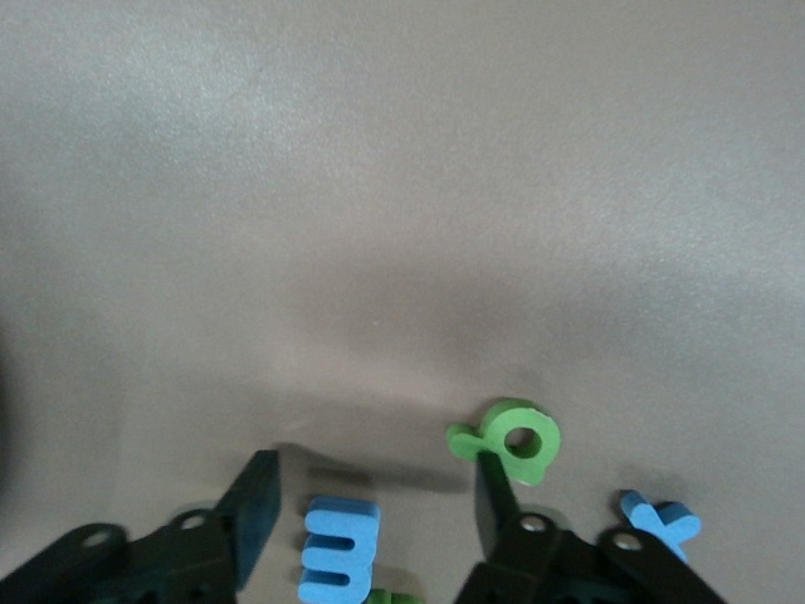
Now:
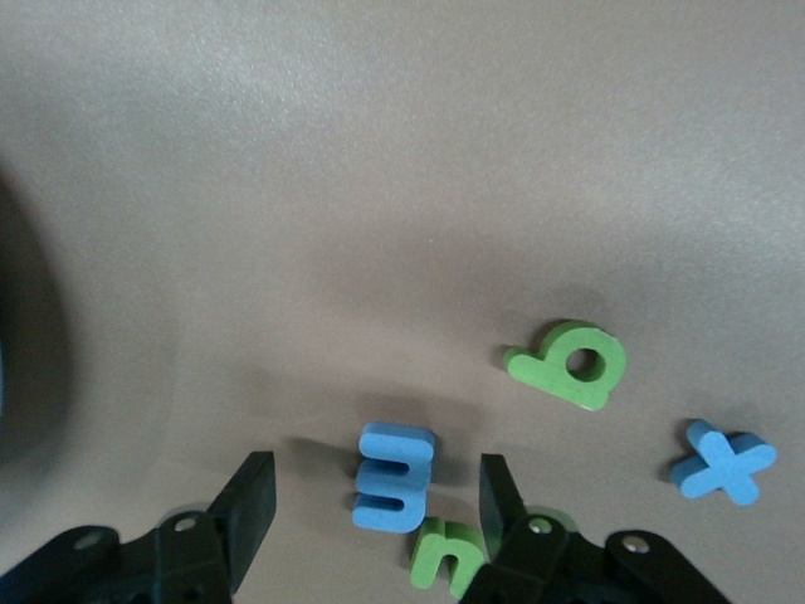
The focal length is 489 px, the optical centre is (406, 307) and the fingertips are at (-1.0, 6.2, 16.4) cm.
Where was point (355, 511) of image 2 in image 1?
[301, 586]
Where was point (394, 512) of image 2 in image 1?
[340, 587]
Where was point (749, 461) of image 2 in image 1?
[676, 531]
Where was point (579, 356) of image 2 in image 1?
[517, 434]
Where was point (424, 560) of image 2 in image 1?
out of view
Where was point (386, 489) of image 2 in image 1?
[332, 564]
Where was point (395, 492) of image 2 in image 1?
[341, 567]
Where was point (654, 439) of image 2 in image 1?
[590, 510]
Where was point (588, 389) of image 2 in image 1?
[525, 465]
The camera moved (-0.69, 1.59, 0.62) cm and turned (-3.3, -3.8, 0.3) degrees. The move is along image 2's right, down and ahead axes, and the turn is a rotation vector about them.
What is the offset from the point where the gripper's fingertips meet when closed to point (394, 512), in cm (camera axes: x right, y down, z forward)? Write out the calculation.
In image 1: (340, 587)
Lens distortion: small
Corrected for the turn = (340, 587) rotated by (3.3, 3.8, -0.3) degrees = (376, 549)
Parallax in y = 549 - 512 = 37 px
Pixels from centre = 549 - 307 = 242 px
Depth = (focal length * move down - pixels from centre * move ahead) / parallax = (489 * 1.59 - 242 * 0.62) / 37 = (777.51 - 150.04) / 37 = 627.47 / 37 = 17.0 cm
Right of the camera = (x - centre x) * depth / focal length = (394 - 406) * 17.0 / 489 = -0.4 cm
Down from the camera = (y - centre y) * depth / focal length = (512 - 307) * 17.0 / 489 = 7.1 cm
From the fingertips = (right, down, depth) - fingertips = (-0.4, 7.1, 17.0) - (-1.0, 6.2, 16.4) = (0.6, 0.9, 0.6) cm
Between the fingers? maybe
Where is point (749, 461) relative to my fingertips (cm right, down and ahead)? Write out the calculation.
In image 1: (676, 531)
Lens distortion: small
Corrected for the turn = (676, 531) rotated by (3.3, 3.8, -0.3) degrees = (714, 504)
Parallax in y = 504 - 461 = 43 px
Pixels from centre = 504 - 307 = 197 px
Depth = (focal length * move down - pixels from centre * move ahead) / parallax = (489 * 1.59 - 197 * 0.62) / 43 = (777.51 - 122.14) / 43 = 655.37 / 43 = 15.2 cm
Right of the camera = (x - centre x) * depth / focal length = (749 - 406) * 15.2 / 489 = 10.7 cm
Down from the camera = (y - centre y) * depth / focal length = (461 - 307) * 15.2 / 489 = 4.8 cm
From the fingertips = (right, down, depth) - fingertips = (10.7, 4.8, 15.2) - (-1.0, 6.2, 16.4) = (11.7, -1.4, -1.2) cm
Between the fingers? no
